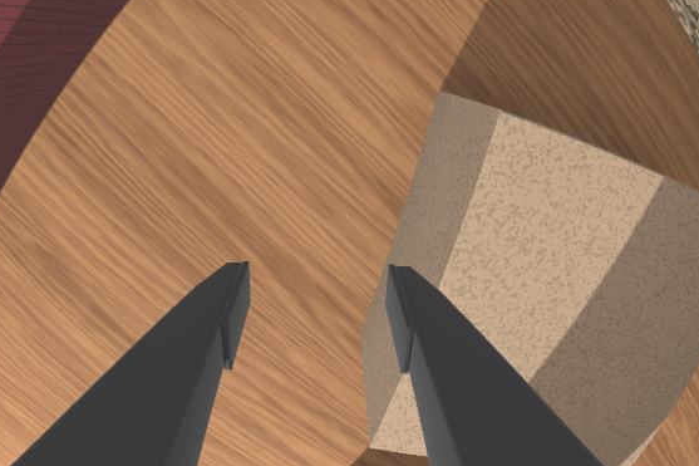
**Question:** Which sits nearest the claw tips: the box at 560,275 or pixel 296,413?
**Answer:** The box.

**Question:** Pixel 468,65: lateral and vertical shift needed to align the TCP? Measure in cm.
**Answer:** Right 7.9 centimeters / up 6.0 centimeters.

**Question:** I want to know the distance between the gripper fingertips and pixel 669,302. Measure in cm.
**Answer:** About 16.3 centimeters.

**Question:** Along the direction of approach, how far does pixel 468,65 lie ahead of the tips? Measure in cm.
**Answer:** About 13.4 centimeters.

